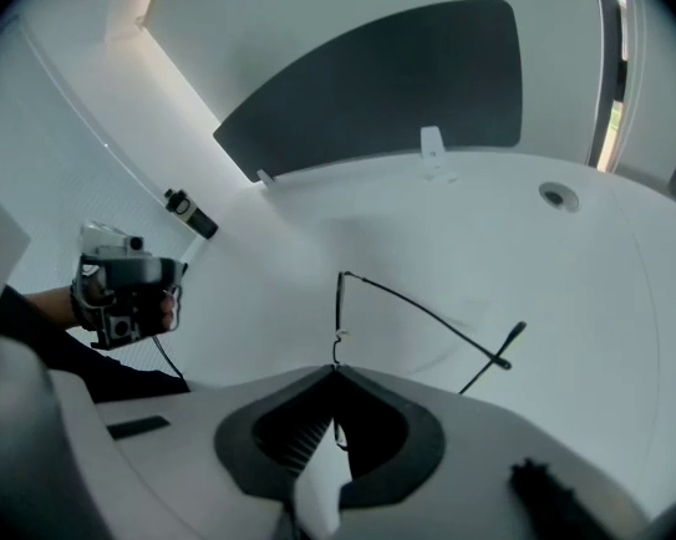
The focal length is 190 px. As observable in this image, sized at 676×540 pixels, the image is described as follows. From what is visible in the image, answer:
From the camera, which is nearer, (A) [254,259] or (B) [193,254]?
(A) [254,259]

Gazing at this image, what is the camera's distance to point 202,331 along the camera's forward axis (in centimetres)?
31.8

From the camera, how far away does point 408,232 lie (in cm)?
24.5

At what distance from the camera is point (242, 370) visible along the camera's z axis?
23.2 cm

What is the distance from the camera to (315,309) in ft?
0.79

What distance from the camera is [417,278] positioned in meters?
0.21

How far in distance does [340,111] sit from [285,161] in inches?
9.52

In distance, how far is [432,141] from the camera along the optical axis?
0.29 metres

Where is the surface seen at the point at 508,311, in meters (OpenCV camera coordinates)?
(0.168, 0.041, 0.144)

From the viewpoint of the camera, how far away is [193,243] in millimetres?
672

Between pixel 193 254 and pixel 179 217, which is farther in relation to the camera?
pixel 193 254

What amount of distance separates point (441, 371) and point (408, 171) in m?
0.33

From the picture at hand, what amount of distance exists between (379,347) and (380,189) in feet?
0.88

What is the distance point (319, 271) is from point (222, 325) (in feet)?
0.69

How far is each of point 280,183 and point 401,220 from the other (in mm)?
455

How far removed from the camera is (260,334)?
255 millimetres

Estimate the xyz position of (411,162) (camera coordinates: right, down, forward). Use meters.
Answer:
(0.147, -0.217, 0.332)

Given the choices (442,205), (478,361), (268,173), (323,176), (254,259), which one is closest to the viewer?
(478,361)

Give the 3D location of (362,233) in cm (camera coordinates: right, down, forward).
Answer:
(3.8, -5.6, 27.9)

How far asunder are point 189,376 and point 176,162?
0.81 m

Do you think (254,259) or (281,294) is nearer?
(281,294)

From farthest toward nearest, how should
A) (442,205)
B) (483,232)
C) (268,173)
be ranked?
(268,173) → (442,205) → (483,232)

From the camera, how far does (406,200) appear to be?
0.28 m
